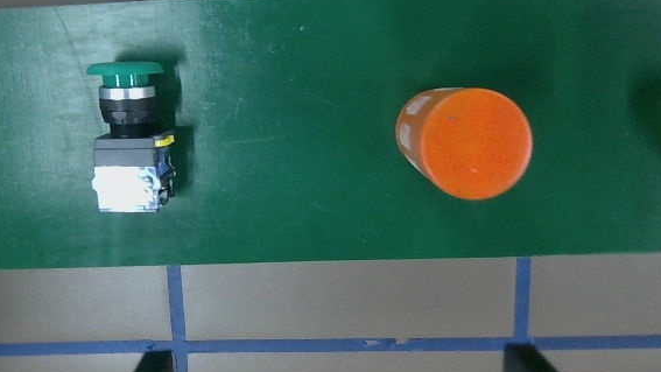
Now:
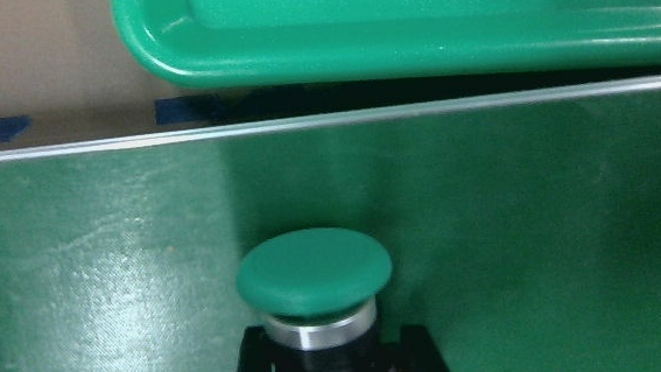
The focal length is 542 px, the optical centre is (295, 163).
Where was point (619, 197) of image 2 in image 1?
[372, 45]
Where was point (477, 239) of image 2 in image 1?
[301, 63]
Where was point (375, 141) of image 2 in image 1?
[252, 8]
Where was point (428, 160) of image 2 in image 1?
[278, 20]
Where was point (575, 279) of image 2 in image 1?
[350, 87]
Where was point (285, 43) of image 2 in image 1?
out of view
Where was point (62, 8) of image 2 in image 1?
out of view
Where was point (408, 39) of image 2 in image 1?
out of view
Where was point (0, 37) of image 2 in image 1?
out of view
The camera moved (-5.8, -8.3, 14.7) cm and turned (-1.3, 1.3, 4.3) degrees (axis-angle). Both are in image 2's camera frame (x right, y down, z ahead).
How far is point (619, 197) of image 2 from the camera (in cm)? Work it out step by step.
In image 1: (372, 45)
Lens distortion: small
Corrected for the turn = (372, 45) rotated by (1.3, -1.3, -4.3) degrees = (350, 27)
Parallax in x = 350 - 619 = -269 px
Pixels from centre = 350 - 295 = 55 px
Depth = (focal length · move right - pixels from centre · move ahead) / parallax = (542 · (-5.8) - 55 · 14.7) / (-269) = (-3143.6 - 808.5) / (-269) = -3952.1 / (-269) = 14.7 cm
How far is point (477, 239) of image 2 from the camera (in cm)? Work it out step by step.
In image 1: (301, 63)
Lens distortion: small
Corrected for the turn = (301, 63) rotated by (1.3, -1.3, -4.3) degrees = (281, 51)
Parallax in x = 281 - 477 = -196 px
Pixels from centre = 281 - 295 = -14 px
Depth = (focal length · move right - pixels from centre · move ahead) / parallax = (542 · (-5.8) - (-14) · 14.7) / (-196) = (-3143.6 - (-205.8)) / (-196) = -2937.8 / (-196) = 15.0 cm
